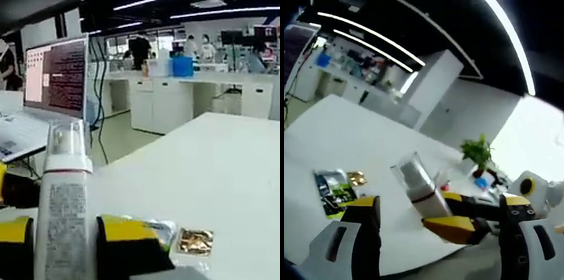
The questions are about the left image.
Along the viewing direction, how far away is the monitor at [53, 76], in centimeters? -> The camera is 65 cm from the monitor at [53, 76].
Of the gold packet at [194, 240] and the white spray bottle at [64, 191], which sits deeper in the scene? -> the gold packet
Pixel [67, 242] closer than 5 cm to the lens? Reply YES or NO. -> NO
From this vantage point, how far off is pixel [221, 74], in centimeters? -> Approximately 306 cm.
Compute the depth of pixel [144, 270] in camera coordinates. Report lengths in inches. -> Maybe 3 in.
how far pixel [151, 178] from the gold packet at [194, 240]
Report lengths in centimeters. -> ~25 cm
